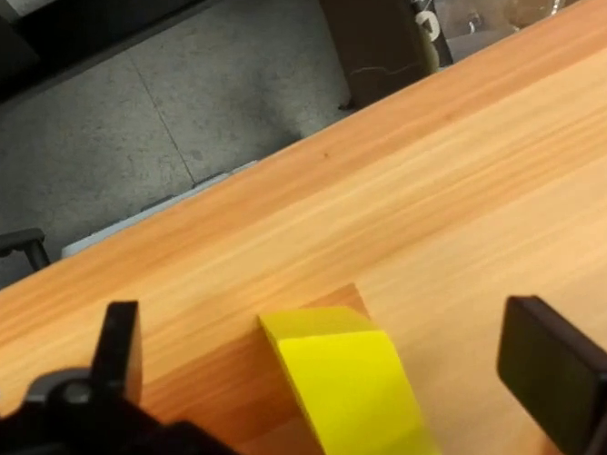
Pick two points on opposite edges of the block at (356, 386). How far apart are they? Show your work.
Physical size: about 2.8 cm
Edge pixels: (304, 412), (402, 365)
Size in pixels = sqrt((402 - 304)^2 + (412 - 365)^2) = 109 px
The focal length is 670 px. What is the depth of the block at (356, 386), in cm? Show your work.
Distance from the camera = focal length * physical size / size in pixels = 670 * 2.8 / 109 = 17.2 cm
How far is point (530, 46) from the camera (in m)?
0.209
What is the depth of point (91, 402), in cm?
11.1
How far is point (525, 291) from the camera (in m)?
0.211
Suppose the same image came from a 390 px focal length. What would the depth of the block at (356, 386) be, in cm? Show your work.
Distance from the camera = focal length * physical size / size in pixels = 390 * 2.8 / 109 = 10.0 cm
